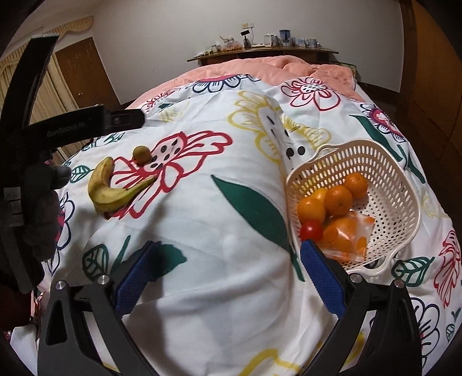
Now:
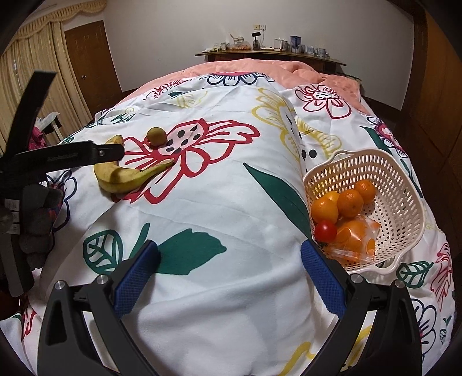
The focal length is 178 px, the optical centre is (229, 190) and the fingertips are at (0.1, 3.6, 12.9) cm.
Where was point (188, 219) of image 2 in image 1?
[159, 232]
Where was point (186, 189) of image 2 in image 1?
[161, 204]
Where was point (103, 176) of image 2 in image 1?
[95, 197]
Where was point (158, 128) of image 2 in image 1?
[142, 147]
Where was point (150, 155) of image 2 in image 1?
[137, 172]
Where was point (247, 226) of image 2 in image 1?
[208, 237]
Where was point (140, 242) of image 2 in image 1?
[122, 252]
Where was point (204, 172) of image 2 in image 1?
[176, 187]
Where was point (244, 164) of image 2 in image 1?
[212, 176]
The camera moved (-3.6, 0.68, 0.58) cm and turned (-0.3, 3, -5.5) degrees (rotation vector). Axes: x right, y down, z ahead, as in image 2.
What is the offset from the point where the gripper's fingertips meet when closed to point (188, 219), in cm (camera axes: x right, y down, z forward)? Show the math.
Match in image 1: (159, 232)
Lens distortion: too large to triangulate
Depth by eye ≈ 12.0 cm
Right of the camera = (x - centre x) · depth / focal length = (188 - 229) · 12.0 / 178 = -2.8 cm
Down from the camera = (y - centre y) · depth / focal length = (219 - 190) · 12.0 / 178 = 2.0 cm
From the fingertips = (right, down, depth) - fingertips = (-2.8, 2.0, 12.0) - (0.1, 3.6, 12.9) = (-2.9, -1.6, -0.9) cm
Between the fingers? maybe
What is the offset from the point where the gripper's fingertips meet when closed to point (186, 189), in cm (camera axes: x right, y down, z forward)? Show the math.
Match in image 1: (161, 204)
Lens distortion: too large to triangulate
Depth by eye ≈ 14.8 cm
Right of the camera = (x - centre x) · depth / focal length = (186 - 229) · 14.8 / 178 = -3.6 cm
Down from the camera = (y - centre y) · depth / focal length = (189 - 190) · 14.8 / 178 = -0.1 cm
From the fingertips = (right, down, depth) - fingertips = (-3.6, -0.1, 14.8) - (0.1, 3.6, 12.9) = (-3.7, -3.7, 1.9) cm
Between the fingers? no
